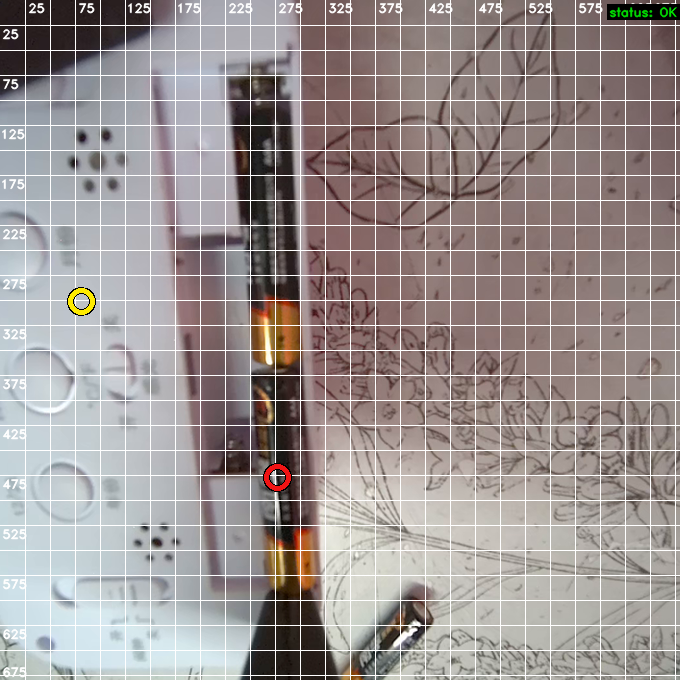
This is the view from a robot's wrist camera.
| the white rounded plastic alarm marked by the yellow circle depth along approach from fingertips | 13 mm |
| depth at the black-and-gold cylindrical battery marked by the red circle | 88 mm |
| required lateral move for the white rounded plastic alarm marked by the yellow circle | left |
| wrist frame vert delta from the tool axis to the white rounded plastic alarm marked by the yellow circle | up by 62 mm |
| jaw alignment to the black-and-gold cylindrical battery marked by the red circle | left by 3 mm, up by 30 mm |
